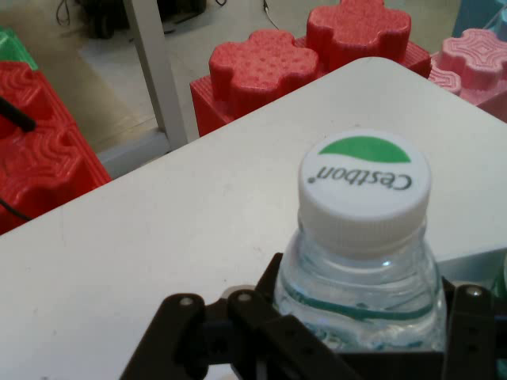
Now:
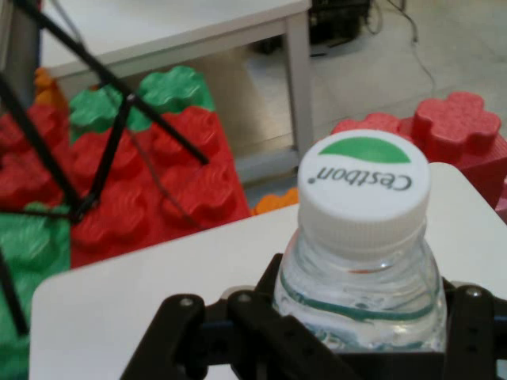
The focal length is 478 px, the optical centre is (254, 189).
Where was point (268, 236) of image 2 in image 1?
[150, 198]
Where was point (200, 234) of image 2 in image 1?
[30, 221]
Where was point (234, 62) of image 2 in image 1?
[66, 52]
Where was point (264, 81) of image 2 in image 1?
[109, 67]
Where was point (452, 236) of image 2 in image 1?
[418, 139]
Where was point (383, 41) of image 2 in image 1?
[232, 11]
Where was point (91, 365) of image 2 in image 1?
out of view
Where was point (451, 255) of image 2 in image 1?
[427, 162]
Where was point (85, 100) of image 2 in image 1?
out of view
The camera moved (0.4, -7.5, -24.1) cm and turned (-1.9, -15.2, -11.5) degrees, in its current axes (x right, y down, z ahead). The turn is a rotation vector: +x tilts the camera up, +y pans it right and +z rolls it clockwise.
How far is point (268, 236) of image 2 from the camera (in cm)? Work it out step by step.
Match in image 1: (150, 198)
Lens distortion: small
Without the rotation = (150, 198) rotated by (1.9, 15.2, 11.5) degrees = (279, 174)
Disparity in y = 174 - 236 = -62 px
Pixels from centre = 174 - 189 = -15 px
Depth = (focal length * move down - pixels from centre * move ahead) / disparity = (478 * (-7.5) - (-15) * (-24.1)) / (-62) = (-3585 - 361.5) / (-62) = -3946.5 / (-62) = 63.7 cm
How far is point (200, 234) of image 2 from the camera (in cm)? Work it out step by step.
Match in image 1: (30, 221)
Lens distortion: small
Without the rotation = (30, 221) rotated by (1.9, 15.2, 11.5) degrees = (170, 174)
Disparity in y = 174 - 234 = -60 px
Pixels from centre = 174 - 189 = -15 px
Depth = (focal length * move down - pixels from centre * move ahead) / disparity = (478 * (-7.5) - (-15) * (-24.1)) / (-60) = (-3585 - 361.5) / (-60) = -3946.5 / (-60) = 65.8 cm
